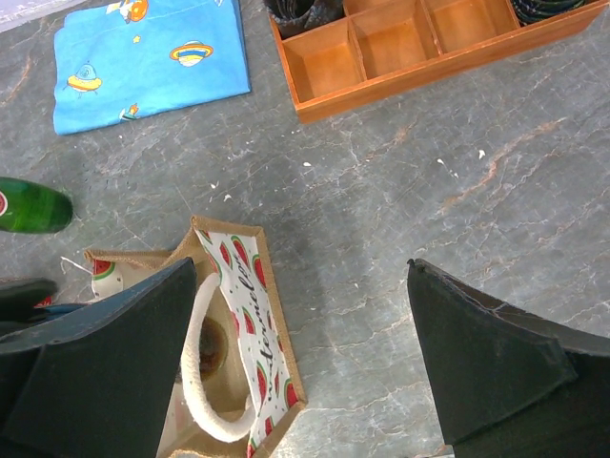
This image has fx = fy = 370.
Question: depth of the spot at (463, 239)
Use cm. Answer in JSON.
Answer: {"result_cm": 42.8}

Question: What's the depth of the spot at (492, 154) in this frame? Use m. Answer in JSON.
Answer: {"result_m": 0.432}

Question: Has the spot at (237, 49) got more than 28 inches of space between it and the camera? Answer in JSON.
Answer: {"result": false}

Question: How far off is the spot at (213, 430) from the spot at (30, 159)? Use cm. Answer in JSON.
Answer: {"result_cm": 52.7}

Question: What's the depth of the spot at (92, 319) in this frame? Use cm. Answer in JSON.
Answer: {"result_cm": 8.7}

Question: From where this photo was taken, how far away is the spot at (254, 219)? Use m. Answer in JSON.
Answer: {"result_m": 0.472}

